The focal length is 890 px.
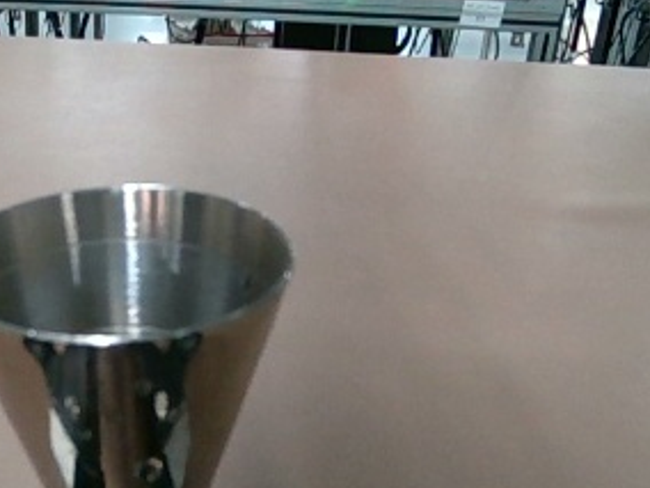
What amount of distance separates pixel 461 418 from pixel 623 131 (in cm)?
57.8

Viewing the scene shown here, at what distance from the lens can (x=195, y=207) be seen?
0.449 feet

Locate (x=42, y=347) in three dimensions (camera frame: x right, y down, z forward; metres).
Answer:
(-0.033, 0.012, 0.100)

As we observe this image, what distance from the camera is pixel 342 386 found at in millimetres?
437

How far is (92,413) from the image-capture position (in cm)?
10.5

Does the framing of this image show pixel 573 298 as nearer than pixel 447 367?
No

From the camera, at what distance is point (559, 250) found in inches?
24.57

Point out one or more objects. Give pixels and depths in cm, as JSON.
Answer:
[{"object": "jigger", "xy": [115, 315], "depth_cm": 13.8}]

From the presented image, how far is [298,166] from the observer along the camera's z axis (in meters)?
0.739

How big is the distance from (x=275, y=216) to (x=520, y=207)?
0.190 meters

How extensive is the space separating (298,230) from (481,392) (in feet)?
0.687

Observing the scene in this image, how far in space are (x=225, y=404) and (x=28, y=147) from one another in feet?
2.161

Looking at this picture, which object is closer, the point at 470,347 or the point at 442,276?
the point at 470,347

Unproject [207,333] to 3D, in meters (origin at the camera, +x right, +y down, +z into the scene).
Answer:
(-0.014, 0.011, 0.105)

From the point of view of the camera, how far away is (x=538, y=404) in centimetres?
44.3

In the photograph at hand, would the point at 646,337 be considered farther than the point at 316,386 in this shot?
Yes

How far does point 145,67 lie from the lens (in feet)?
3.342

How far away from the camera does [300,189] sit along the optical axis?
27.06 inches
